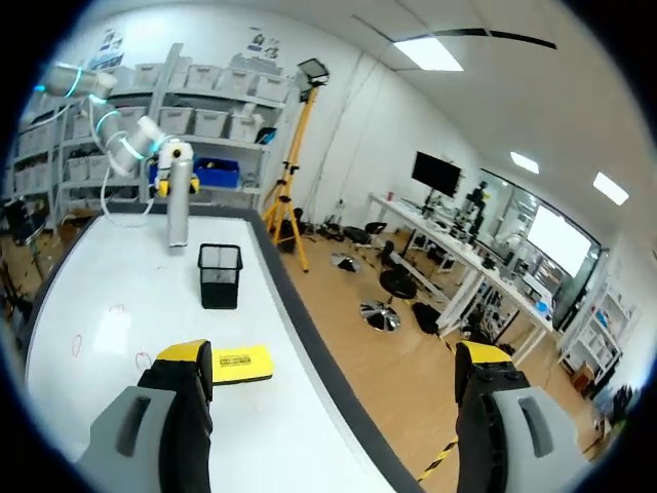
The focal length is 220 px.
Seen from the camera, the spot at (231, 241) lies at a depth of 0.57 metres.
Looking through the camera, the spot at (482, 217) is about 3.38 metres away.
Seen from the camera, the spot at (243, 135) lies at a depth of 1.53 metres.
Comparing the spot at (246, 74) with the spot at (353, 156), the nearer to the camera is the spot at (246, 74).
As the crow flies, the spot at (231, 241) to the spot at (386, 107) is 3.08 metres.
